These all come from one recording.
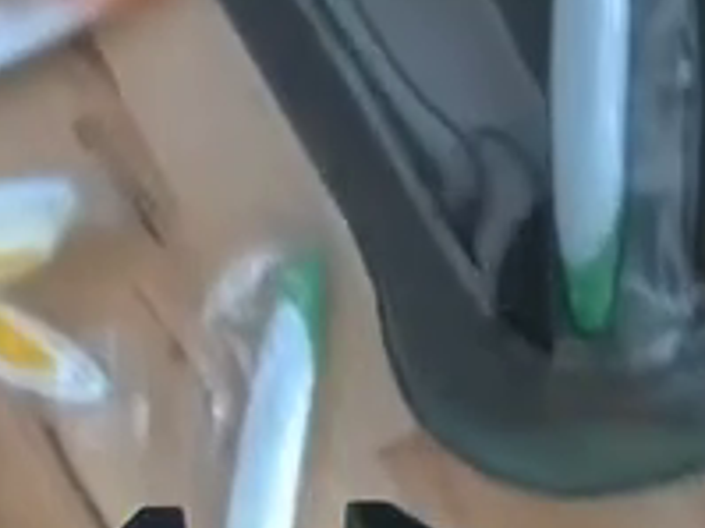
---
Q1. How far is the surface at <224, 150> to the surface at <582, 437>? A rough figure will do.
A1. About 3 in

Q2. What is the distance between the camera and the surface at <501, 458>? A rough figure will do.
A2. About 8 in

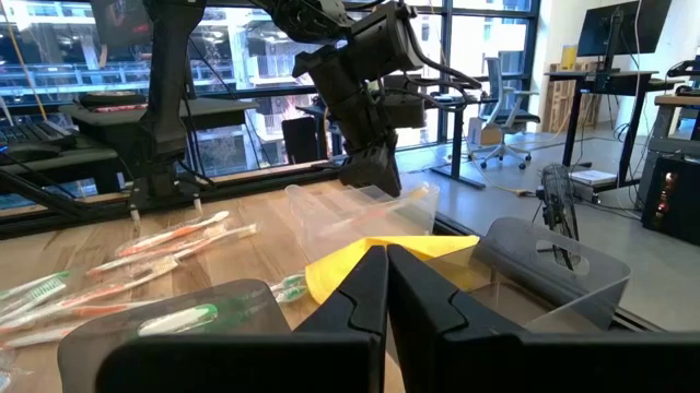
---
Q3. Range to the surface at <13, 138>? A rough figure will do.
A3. About 36 in

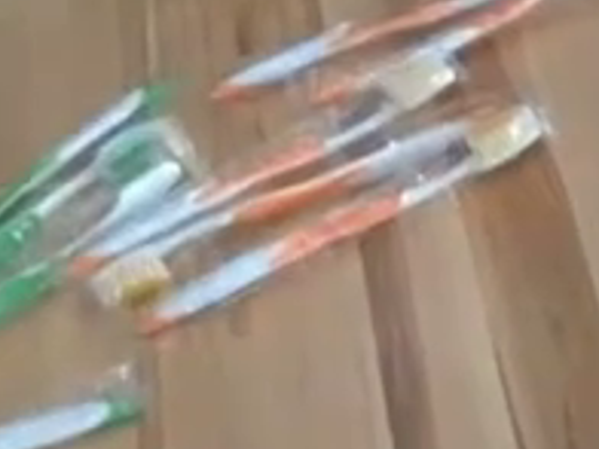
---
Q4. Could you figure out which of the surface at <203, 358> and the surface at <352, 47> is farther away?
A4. The surface at <352, 47>

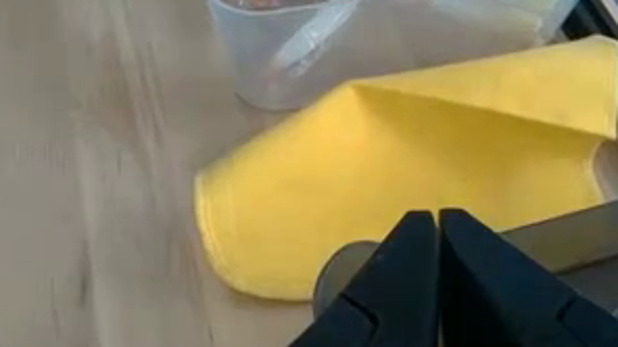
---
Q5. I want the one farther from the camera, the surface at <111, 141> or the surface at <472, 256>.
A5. The surface at <111, 141>

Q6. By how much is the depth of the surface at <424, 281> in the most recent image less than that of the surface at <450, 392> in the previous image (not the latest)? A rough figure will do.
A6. 11 in

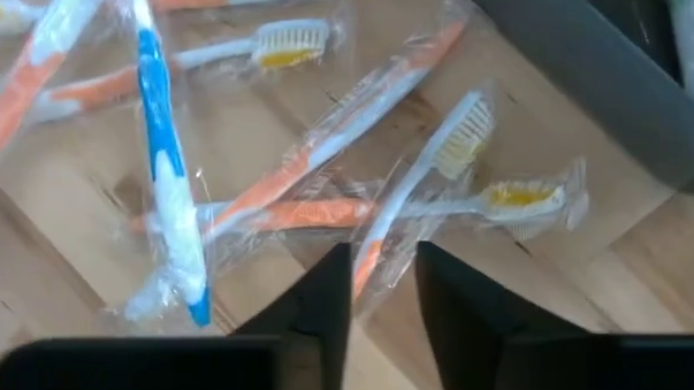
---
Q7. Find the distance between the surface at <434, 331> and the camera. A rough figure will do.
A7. About 3 in

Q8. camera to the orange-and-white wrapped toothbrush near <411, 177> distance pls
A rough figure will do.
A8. About 6 in

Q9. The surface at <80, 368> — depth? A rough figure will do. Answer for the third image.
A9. About 17 in

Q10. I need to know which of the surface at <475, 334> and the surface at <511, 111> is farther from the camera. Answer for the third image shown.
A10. The surface at <511, 111>

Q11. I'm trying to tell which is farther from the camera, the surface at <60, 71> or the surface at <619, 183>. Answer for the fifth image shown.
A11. The surface at <60, 71>

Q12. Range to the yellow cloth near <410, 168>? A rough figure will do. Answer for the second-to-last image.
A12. About 13 in

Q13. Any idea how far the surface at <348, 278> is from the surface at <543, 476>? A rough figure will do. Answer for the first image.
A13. About 2 in

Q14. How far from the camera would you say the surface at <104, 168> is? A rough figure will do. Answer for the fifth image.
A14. About 7 in

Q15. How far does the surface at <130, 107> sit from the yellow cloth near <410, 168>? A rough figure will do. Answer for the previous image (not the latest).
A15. About 6 in

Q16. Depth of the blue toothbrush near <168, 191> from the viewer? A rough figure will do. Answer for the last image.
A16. About 6 in

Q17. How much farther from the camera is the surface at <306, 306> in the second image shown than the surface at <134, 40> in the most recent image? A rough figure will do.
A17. 9 in

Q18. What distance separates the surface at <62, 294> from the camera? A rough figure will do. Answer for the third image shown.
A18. About 18 in

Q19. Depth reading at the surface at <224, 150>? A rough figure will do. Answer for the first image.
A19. About 9 in

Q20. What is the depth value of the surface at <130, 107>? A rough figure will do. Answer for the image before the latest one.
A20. About 14 in

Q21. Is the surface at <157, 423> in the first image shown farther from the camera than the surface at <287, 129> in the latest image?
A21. Yes

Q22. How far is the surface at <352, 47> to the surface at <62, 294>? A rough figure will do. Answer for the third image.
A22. About 7 in

